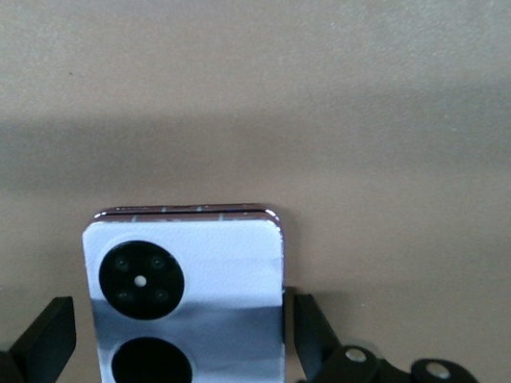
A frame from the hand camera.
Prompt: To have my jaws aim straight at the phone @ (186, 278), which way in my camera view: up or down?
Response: up

